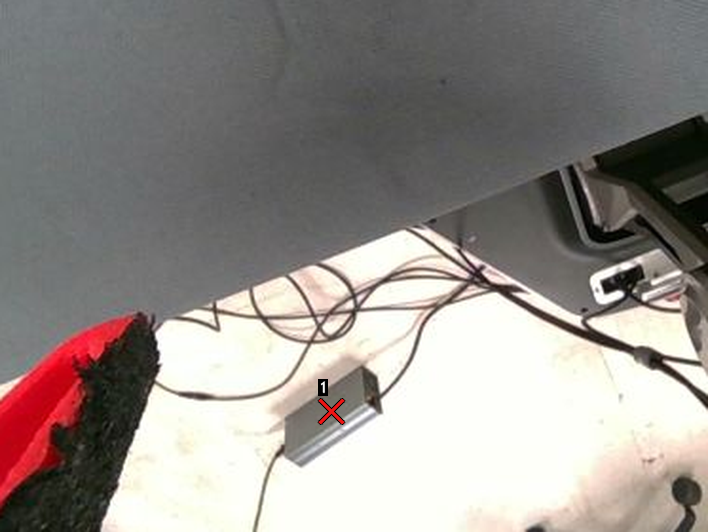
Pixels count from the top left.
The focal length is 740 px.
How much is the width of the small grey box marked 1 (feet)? Approx. 0.3 feet.
